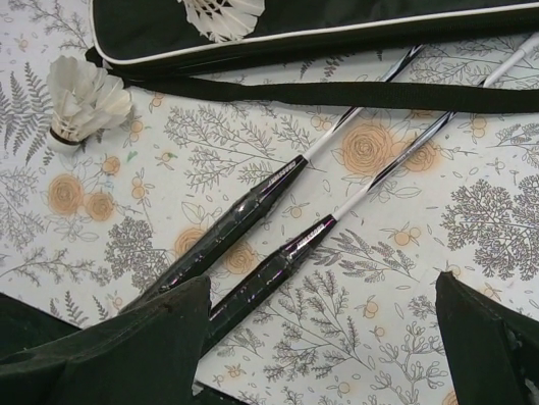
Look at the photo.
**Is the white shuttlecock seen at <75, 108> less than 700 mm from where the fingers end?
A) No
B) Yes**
B) Yes

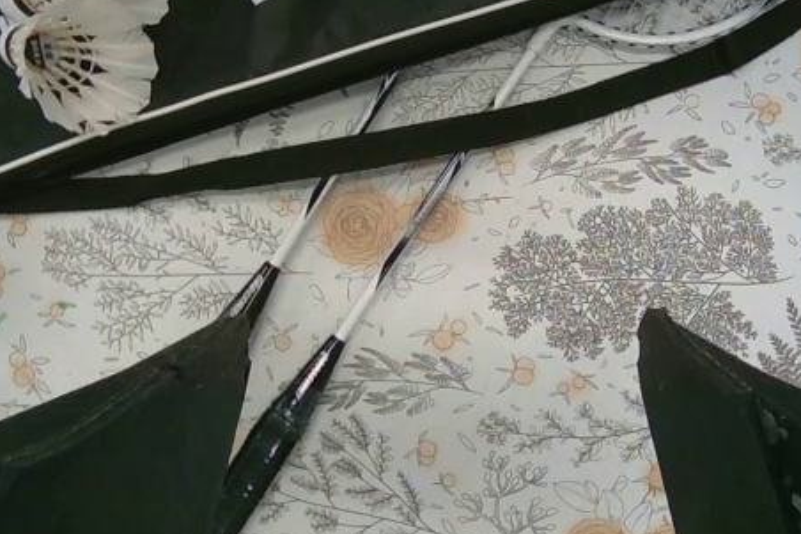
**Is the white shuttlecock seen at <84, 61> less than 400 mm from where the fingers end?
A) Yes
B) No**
A) Yes

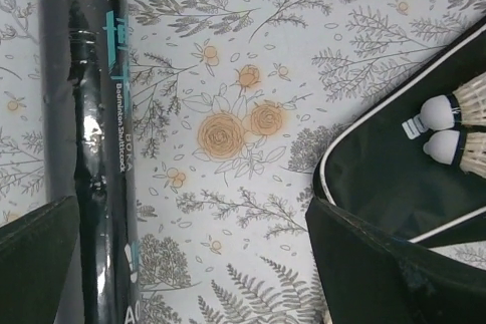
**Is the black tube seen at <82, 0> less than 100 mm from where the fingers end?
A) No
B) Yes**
A) No

